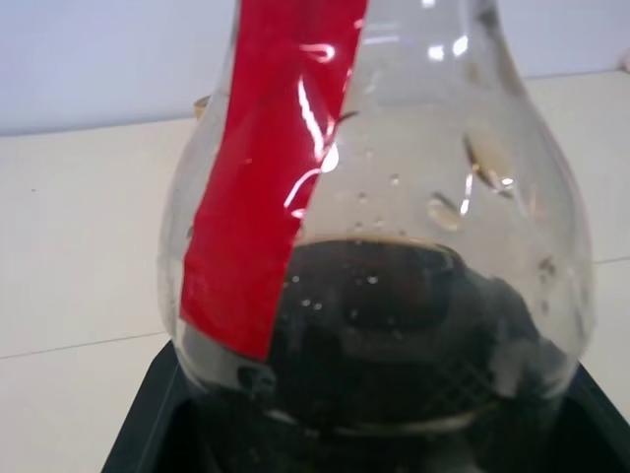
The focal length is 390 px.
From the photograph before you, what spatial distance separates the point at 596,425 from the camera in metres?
0.06

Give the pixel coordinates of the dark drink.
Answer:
(395, 324)

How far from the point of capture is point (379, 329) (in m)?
0.08

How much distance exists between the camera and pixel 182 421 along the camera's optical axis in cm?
6.2

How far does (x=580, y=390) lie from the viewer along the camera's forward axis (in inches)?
2.62

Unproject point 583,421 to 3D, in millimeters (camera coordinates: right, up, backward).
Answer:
(45, -31, -64)

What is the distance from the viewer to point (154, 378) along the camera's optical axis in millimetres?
69

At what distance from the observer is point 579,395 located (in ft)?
0.22

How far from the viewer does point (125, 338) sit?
0.20 meters

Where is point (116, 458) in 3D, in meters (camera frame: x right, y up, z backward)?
(-0.029, -0.033, -0.057)

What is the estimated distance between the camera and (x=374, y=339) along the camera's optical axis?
78 millimetres

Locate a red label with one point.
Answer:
(266, 198)
